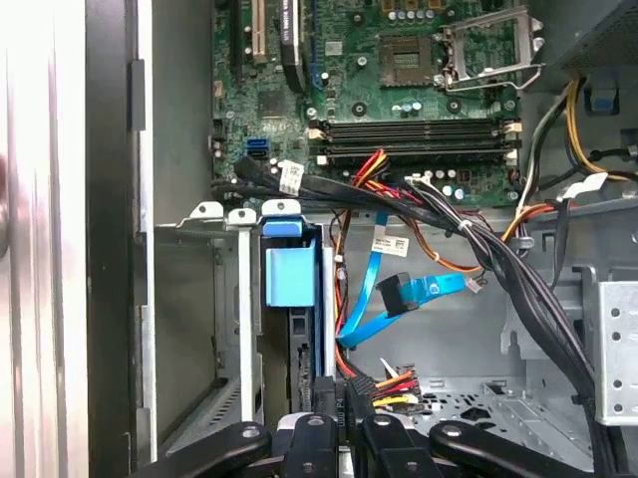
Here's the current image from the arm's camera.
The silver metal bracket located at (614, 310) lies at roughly 7 in from the camera.
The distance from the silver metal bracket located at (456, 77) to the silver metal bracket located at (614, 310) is 8 in.
